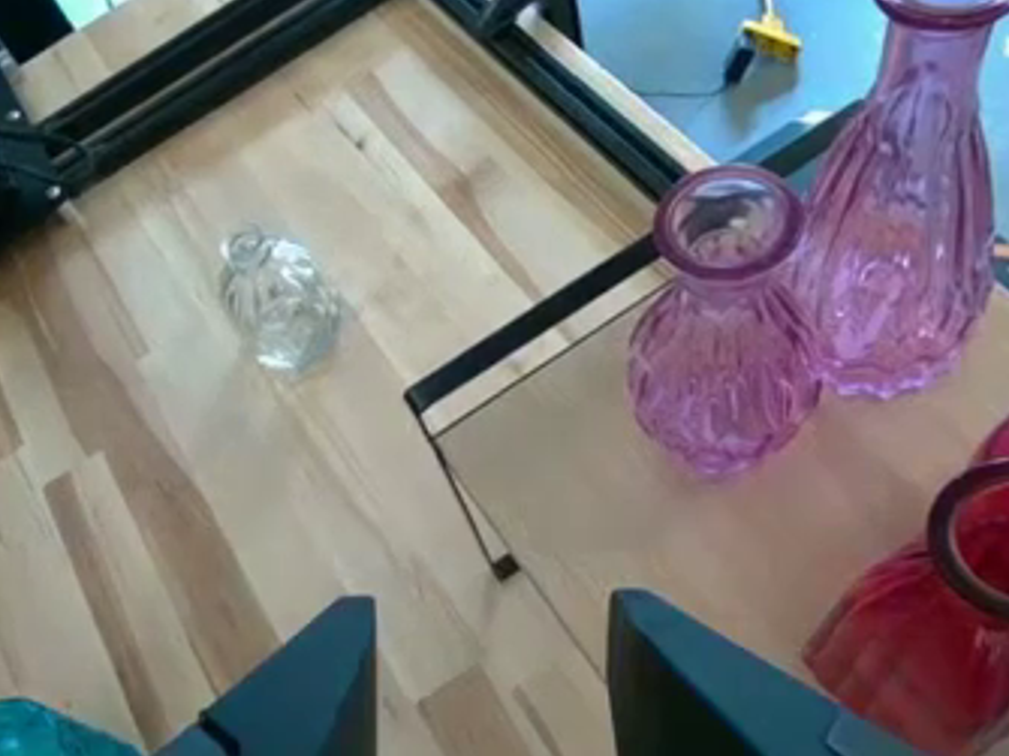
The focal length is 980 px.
(1) Taking x to grow rightward, would the offset dx = x_object - x_centre for the round ribbed pink vase at (x=721, y=341) be positive or negative?
Solution: positive
(2) To turn away from the tall pink vase at (x=896, y=269), should the wrist camera pan right or left?
Solution: left
(3) If this photo were flipped vertically, which side of the round ribbed pink vase at (x=721, y=341) would the tall pink vase at (x=896, y=269) appear on, left or right?
Solution: right
